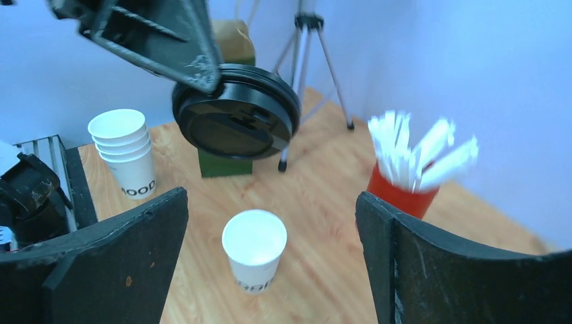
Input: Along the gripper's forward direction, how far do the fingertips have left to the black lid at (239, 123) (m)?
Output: 0.06 metres
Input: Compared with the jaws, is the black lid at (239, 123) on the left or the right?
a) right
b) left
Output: b
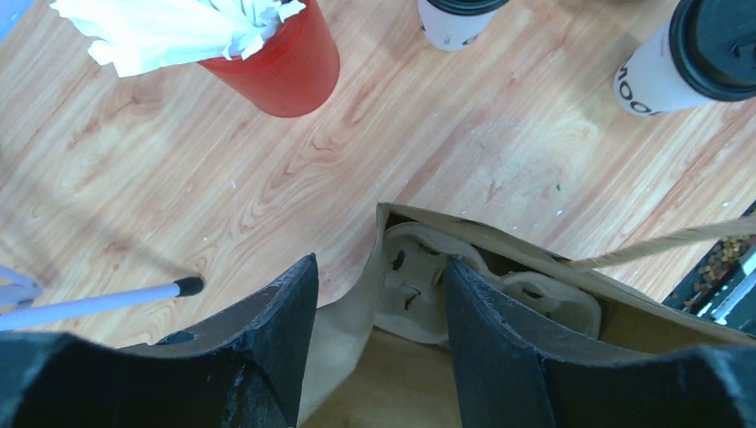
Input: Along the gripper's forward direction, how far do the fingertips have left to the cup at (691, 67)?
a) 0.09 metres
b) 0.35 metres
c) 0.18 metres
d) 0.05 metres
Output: c
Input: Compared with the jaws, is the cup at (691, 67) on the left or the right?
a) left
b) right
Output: b
